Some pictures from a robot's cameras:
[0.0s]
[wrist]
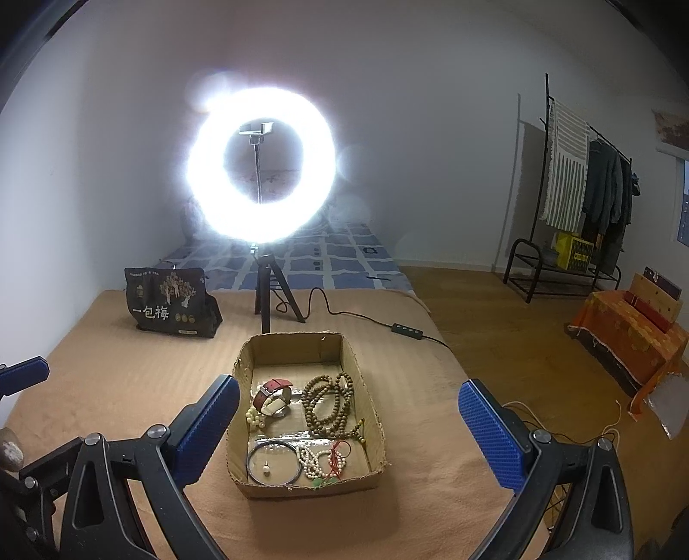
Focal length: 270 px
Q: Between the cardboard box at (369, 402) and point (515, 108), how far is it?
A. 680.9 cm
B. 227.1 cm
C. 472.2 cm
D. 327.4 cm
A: B.
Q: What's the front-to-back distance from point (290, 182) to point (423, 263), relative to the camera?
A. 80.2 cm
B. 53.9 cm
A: A.
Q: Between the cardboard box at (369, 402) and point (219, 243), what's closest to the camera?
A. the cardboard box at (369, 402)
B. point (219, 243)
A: A.
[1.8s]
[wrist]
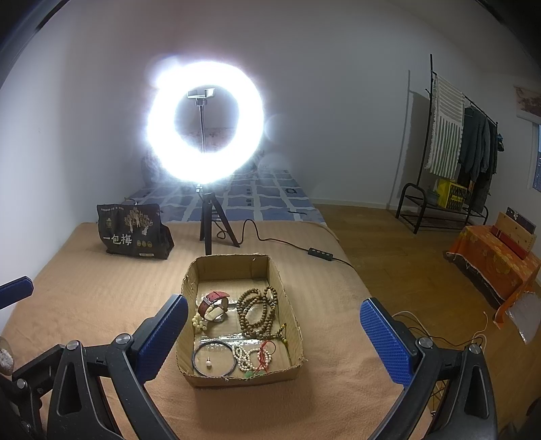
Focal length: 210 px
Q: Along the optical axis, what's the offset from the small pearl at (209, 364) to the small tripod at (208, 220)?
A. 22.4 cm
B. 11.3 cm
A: A.
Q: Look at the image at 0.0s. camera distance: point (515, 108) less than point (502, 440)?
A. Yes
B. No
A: B.
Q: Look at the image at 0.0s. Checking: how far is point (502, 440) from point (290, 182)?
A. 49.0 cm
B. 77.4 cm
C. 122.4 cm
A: C.
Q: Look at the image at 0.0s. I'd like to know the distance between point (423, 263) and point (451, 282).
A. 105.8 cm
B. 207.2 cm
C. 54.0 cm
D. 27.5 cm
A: D.
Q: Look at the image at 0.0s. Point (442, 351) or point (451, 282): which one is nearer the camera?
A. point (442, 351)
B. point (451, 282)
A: A.
